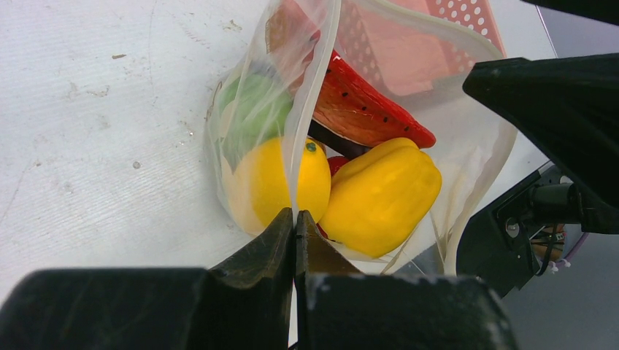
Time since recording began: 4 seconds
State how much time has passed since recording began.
4 seconds

Compute the depth of the yellow pepper near (383, 192) in camera coordinates. Answer in millimeters. Tell me briefly.
The yellow pepper near (383, 192) sits about 211 millimetres away.

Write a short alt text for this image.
Robot gripper at an open bag of colourful produce on a white table.

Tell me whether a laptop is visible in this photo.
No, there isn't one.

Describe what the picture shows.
A gripper reaches toward an open, pale translucent bag holding colourful fruit and vegetable shapes, on a scuffed white surface with a pink perforated container behind it.

